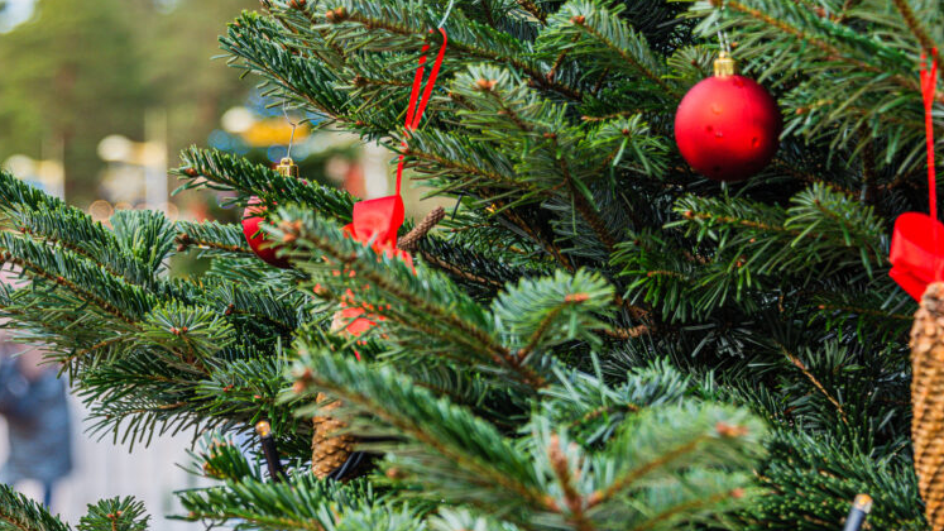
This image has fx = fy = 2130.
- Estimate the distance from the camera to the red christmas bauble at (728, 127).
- 1.113m
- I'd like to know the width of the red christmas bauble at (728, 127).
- 0.056m
